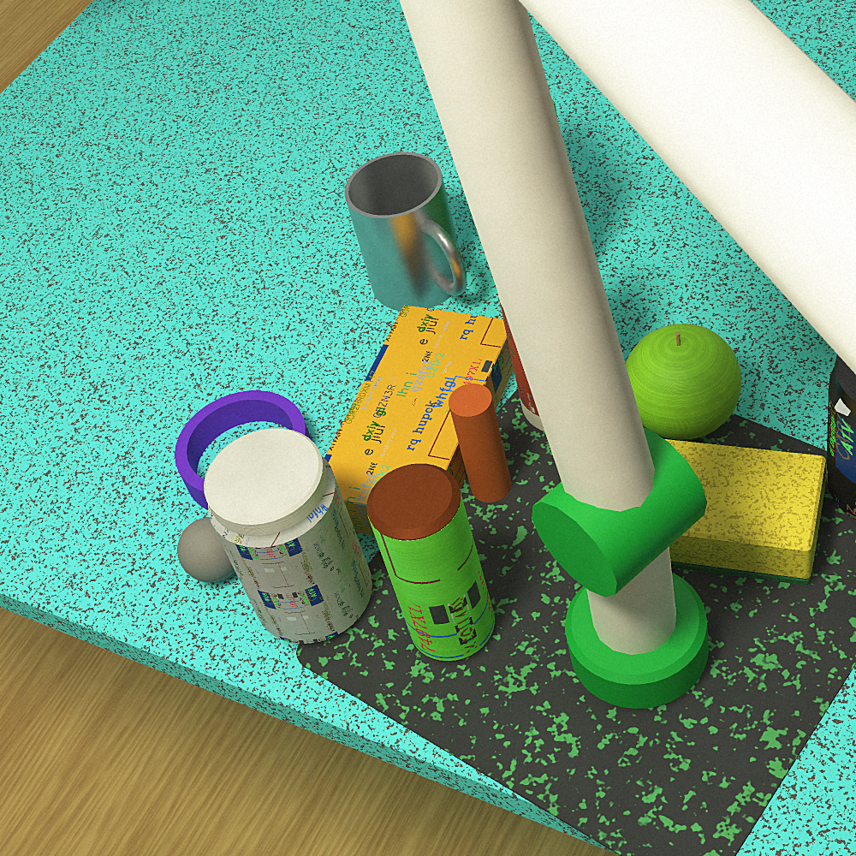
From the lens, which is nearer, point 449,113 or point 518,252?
point 449,113

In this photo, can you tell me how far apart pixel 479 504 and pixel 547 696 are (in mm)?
153

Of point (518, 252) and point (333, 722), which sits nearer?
point (518, 252)

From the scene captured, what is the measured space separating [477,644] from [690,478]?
0.199 m

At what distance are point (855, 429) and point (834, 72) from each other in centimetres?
46.3

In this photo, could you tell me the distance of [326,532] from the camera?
2.823 feet

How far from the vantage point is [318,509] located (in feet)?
2.792

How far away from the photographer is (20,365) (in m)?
1.149

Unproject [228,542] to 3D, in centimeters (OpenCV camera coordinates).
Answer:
(-11.6, 6.6, 85.5)

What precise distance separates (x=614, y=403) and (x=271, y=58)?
2.517 ft

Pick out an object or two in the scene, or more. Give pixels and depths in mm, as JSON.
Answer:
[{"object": "mug", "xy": [408, 239], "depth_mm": 1054}, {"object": "can", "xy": [431, 561], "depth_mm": 818}]

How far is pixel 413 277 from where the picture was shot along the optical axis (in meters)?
1.081

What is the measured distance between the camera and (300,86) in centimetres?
132.2

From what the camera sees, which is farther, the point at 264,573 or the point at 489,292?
the point at 489,292

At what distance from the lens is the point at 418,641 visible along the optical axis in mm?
893

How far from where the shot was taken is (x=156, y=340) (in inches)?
44.86

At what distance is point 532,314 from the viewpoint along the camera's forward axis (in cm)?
66.4

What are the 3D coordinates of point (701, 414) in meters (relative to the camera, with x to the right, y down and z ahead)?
(0.173, -0.008, 0.934)
